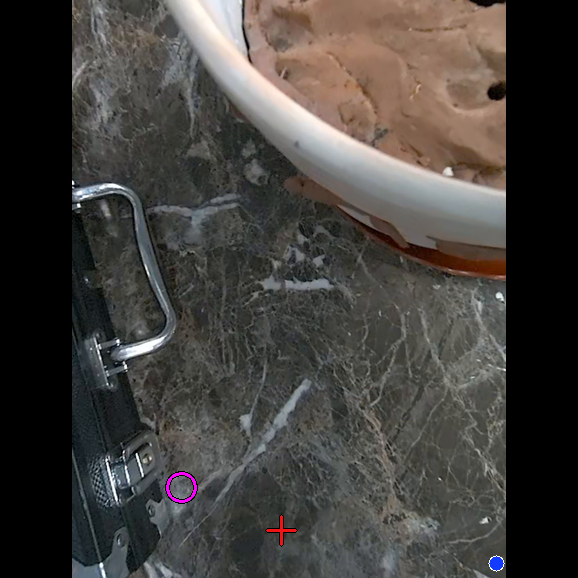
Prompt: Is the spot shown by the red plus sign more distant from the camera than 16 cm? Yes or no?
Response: yes

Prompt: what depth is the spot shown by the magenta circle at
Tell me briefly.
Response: Approximately 28.4 cm.

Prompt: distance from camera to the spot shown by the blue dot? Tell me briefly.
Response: About 25.6 cm from the camera.

